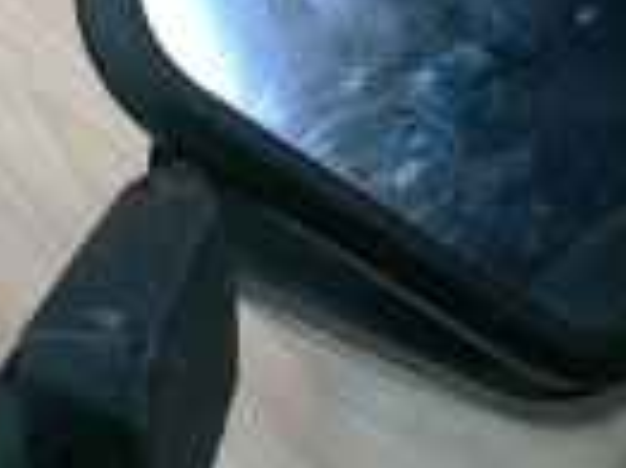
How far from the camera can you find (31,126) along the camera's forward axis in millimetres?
261

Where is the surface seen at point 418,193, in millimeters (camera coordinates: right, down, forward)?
(12, -5, 119)

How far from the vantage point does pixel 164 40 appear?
0.111m

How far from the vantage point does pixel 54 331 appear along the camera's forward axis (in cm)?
7.2

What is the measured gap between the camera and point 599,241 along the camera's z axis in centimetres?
12.3

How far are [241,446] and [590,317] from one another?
10.8 cm

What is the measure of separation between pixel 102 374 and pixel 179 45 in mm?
51

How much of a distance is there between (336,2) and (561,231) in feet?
0.126

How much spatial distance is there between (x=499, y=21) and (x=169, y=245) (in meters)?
0.061

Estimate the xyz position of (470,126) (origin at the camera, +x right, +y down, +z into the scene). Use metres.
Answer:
(0.019, -0.013, 0.122)

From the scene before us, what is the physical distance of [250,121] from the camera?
10.8 cm

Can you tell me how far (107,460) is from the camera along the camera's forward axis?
73 millimetres

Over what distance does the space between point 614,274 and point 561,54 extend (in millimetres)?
28

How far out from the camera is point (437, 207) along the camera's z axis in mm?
120

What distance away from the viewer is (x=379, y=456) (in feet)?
0.672

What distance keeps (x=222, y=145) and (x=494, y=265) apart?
0.037 metres

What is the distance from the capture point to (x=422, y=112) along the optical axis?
0.399 ft

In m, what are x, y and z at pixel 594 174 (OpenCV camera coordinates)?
(0.035, -0.007, 0.125)
